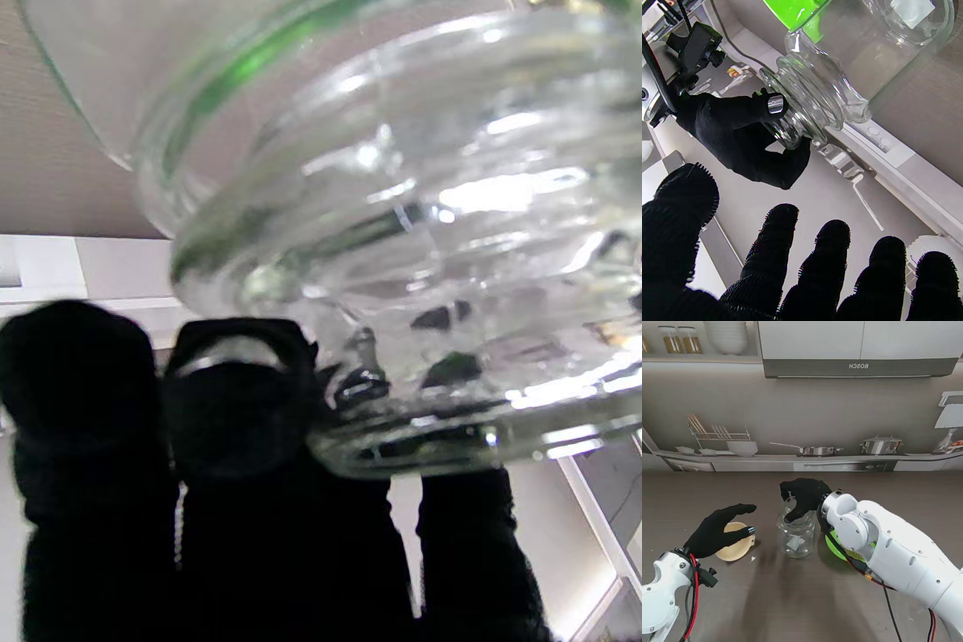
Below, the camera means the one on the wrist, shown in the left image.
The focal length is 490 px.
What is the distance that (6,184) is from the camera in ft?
0.974

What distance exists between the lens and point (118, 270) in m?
0.396

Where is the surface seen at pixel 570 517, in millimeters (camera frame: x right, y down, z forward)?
(316, 249, 617)

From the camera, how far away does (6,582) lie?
287mm

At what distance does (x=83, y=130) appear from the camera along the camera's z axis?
266mm

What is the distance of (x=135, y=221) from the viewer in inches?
15.10

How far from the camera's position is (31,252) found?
0.367 meters

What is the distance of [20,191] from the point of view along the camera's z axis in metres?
0.306

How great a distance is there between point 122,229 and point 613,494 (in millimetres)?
727

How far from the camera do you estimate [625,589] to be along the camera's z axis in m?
0.620

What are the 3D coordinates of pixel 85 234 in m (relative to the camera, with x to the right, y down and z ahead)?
(-0.185, -0.068, 0.382)

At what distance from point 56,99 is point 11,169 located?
0.070 metres

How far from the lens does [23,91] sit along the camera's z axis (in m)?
0.230

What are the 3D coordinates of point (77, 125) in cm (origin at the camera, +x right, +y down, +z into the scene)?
(-13.2, -10.6, 26.1)
